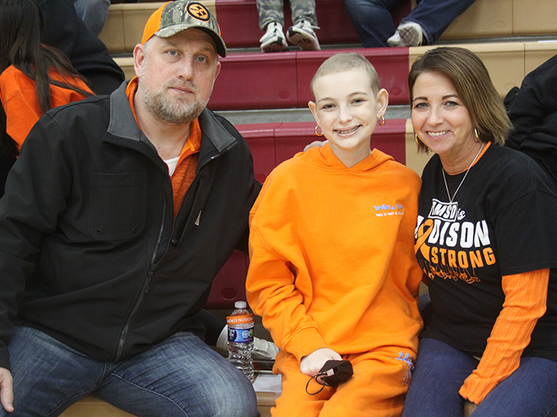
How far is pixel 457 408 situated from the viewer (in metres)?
1.18

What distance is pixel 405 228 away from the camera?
4.50 feet

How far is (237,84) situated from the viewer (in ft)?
8.06

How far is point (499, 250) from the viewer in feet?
3.83

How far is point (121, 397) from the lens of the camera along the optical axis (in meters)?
1.33

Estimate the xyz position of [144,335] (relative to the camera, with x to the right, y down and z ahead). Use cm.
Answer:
(-35, 33, 135)

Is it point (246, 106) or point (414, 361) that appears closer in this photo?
point (414, 361)

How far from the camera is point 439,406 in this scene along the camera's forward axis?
1.16 m

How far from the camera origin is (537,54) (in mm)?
2272

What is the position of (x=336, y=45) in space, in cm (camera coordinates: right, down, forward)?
(32, -90, 287)

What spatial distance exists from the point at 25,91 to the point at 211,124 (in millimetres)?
649

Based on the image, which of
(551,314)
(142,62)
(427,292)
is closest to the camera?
(551,314)

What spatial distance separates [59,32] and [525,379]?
197 centimetres

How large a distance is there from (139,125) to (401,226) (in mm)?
764

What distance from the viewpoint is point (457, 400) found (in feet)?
3.90

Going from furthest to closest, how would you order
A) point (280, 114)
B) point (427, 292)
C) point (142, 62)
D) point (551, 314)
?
point (280, 114) → point (427, 292) → point (142, 62) → point (551, 314)

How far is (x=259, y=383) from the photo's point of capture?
4.98 feet

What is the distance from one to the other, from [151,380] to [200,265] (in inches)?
12.4

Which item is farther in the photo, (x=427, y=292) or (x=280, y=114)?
(x=280, y=114)

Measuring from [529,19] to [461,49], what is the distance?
1717mm

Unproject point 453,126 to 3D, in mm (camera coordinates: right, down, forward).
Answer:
(422, -199, 1246)

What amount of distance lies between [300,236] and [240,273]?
58 cm

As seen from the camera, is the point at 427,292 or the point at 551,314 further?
the point at 427,292
